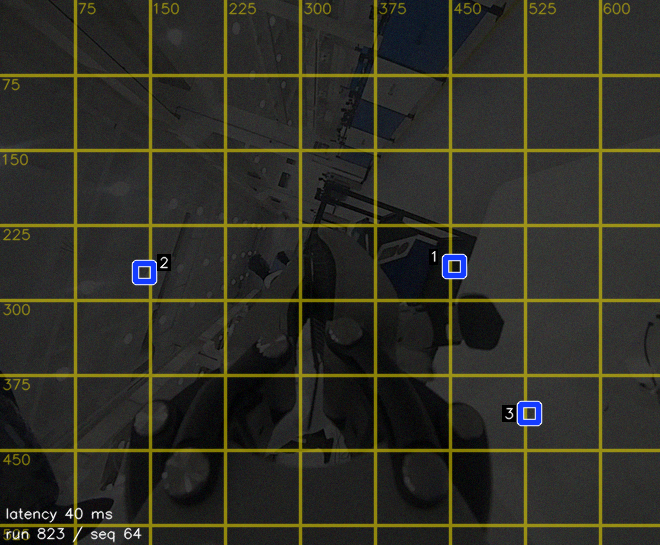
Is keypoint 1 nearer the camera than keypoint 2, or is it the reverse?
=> keypoint 1
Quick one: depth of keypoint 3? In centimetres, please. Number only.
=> 54
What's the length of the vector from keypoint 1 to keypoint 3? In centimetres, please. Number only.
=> 111
